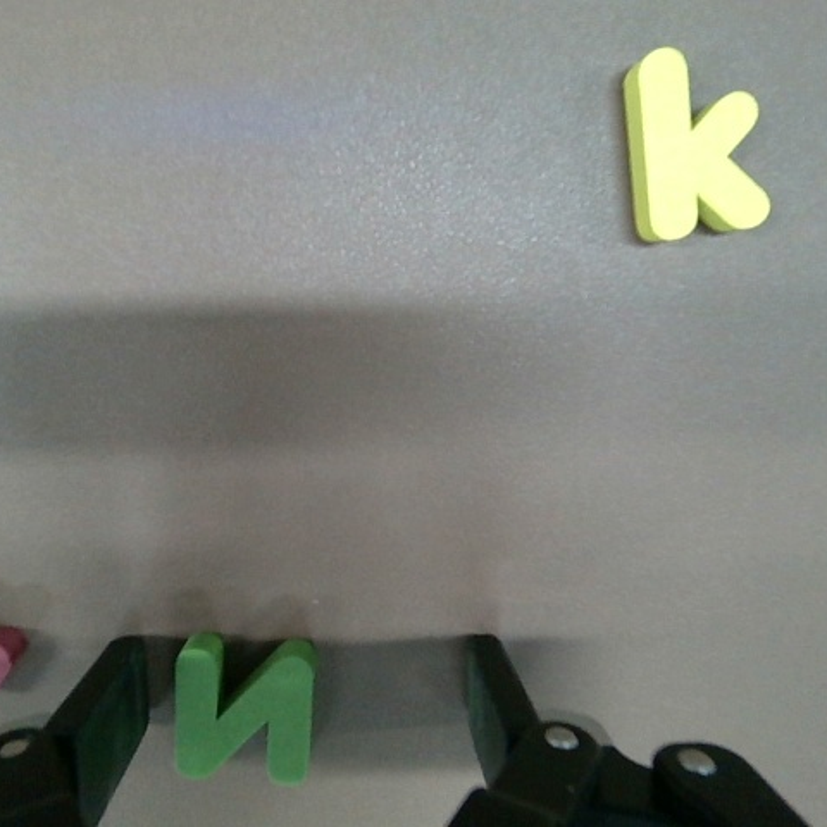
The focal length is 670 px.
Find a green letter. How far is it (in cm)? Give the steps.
Position in the image: (274, 696)
Endpoints: (177, 704), (311, 713)
Apparent size = sqrt((311 - 177)**2 + (713 - 704)**2) = 134 px
Real size ~ 2.9 cm
Depth = focal length * real size / apparent size = 670 * 2.9 / 134 = 14.5 cm
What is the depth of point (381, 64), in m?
0.125
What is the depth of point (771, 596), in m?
0.144
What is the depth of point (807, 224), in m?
0.129
